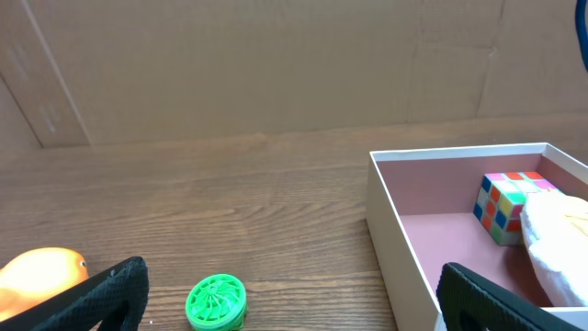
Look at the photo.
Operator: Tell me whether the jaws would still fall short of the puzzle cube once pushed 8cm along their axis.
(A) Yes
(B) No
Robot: A
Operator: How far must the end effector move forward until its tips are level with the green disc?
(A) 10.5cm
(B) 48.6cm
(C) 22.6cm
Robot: A
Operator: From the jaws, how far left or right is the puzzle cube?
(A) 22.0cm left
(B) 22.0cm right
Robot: B
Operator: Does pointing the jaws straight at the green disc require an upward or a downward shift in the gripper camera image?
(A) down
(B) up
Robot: A
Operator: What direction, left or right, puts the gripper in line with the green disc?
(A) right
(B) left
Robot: B
